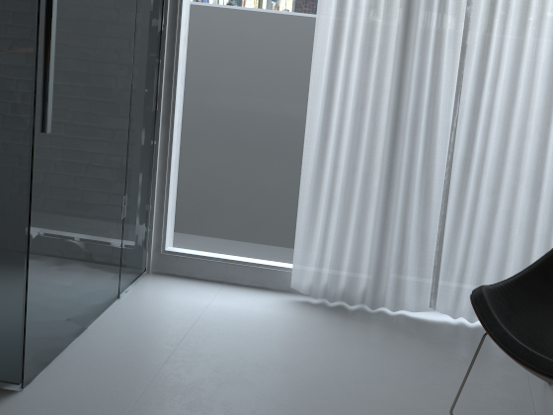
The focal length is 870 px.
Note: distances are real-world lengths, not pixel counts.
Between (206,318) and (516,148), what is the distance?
143 centimetres

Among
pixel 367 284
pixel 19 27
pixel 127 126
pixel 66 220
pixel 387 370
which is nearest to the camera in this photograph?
pixel 19 27

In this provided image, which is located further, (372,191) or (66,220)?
(372,191)

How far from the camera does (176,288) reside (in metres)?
3.86

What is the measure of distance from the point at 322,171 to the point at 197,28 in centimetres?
83

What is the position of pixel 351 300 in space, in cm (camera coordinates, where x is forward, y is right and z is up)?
(377, 32, -40)

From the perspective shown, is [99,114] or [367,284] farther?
[367,284]

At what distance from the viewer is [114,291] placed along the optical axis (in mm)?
3619

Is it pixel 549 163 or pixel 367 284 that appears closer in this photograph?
pixel 549 163

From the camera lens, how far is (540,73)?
11.3ft

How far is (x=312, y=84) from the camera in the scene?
3.60 meters

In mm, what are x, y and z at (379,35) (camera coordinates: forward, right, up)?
(3524, 423, 707)

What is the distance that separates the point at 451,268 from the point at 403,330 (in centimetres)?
33

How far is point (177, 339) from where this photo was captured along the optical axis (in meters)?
3.35

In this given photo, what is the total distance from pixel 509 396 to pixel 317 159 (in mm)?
1220

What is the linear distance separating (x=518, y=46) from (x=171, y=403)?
187 cm

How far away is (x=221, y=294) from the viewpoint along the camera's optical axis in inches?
151

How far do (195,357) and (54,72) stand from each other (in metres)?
1.14

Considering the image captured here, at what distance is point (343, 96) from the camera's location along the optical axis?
3.58 metres

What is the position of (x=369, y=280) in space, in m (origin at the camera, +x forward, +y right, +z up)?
(3.78, 0.40, -0.31)

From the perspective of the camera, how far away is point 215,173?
3910mm

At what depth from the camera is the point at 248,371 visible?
10.3ft

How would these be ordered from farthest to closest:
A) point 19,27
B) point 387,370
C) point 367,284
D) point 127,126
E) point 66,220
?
point 367,284, point 127,126, point 387,370, point 66,220, point 19,27
